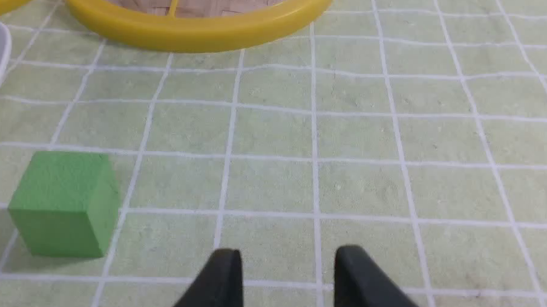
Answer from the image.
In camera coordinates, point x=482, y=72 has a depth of 366 mm.
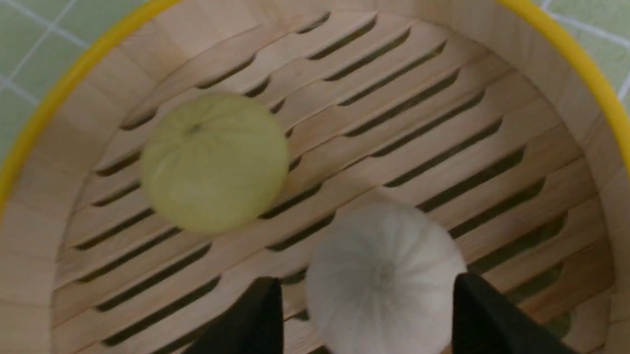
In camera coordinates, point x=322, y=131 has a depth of 213 mm.
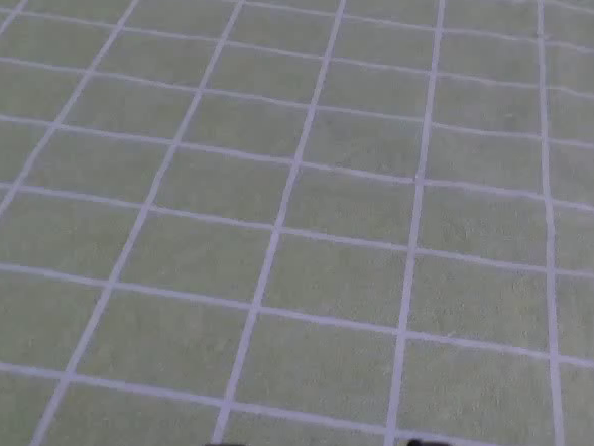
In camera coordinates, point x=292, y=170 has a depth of 367 mm.
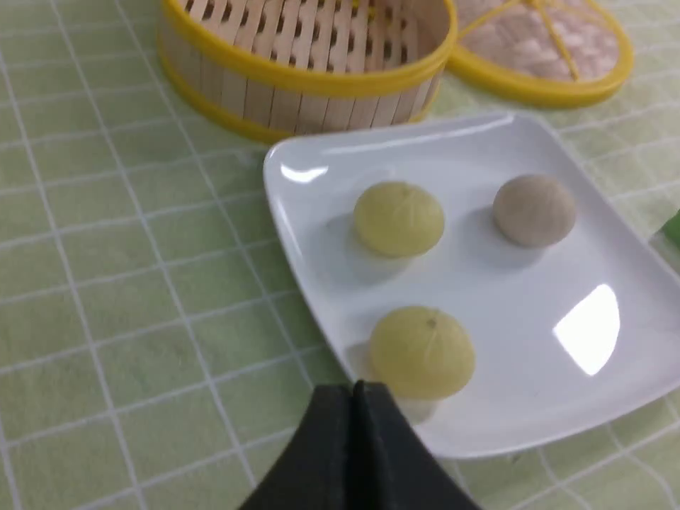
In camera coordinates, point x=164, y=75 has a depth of 470 mm.
